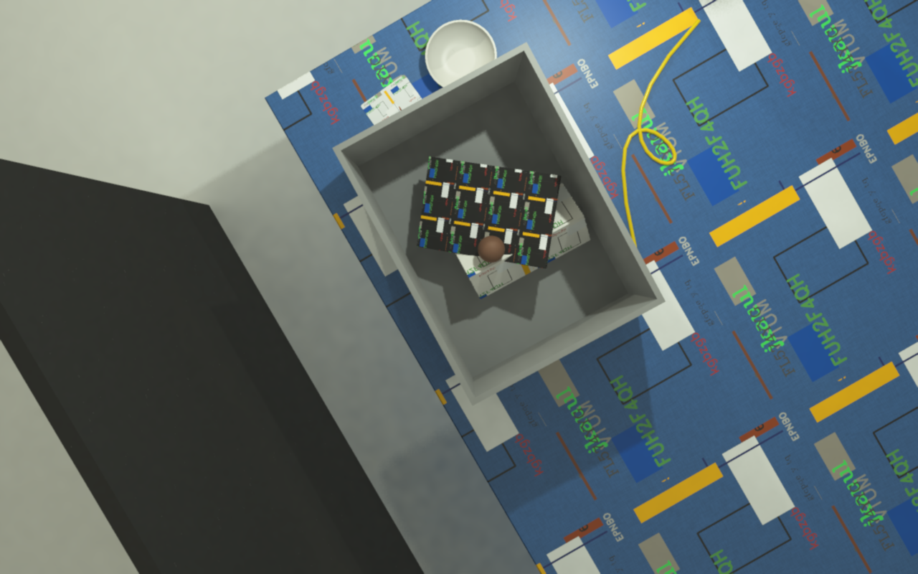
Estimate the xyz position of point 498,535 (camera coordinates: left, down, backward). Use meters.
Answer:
(-0.090, 0.565, -2.118)

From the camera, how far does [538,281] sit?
1.488 metres

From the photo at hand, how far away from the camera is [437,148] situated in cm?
148.2

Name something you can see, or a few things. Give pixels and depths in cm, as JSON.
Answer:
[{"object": "ball", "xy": [491, 249], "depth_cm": 135.5}]

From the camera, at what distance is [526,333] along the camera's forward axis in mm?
1490

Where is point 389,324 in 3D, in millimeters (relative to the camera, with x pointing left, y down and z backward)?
(158, 85, -2104)

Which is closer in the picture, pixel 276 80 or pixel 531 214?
pixel 531 214

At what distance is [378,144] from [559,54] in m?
0.336

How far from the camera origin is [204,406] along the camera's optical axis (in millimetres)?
1349

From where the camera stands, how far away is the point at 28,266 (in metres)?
1.051

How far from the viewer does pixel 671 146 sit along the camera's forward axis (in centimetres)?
147.9

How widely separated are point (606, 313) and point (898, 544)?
2.048 feet

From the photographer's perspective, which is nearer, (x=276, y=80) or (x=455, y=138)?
(x=455, y=138)

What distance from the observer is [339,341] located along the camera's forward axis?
6.906 feet

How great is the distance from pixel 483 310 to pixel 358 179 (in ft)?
1.021

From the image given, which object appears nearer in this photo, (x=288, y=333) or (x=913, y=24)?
(x=913, y=24)

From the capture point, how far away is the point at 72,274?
1.156 m

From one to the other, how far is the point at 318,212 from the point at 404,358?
1.250 feet
